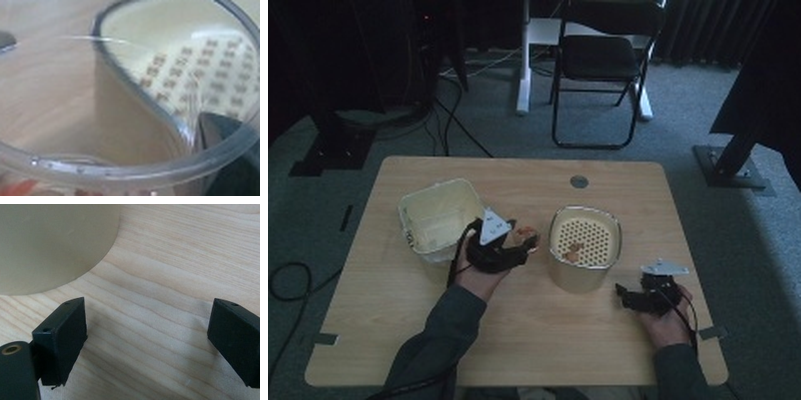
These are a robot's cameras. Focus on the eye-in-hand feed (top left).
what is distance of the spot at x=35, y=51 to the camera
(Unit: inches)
About 4.9 in

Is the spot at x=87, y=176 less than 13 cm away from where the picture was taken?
Yes

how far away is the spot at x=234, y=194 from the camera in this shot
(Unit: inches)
About 3.6 in

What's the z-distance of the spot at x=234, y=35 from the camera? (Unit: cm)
About 10.0 cm

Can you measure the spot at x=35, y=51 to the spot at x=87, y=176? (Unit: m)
About 0.067 m

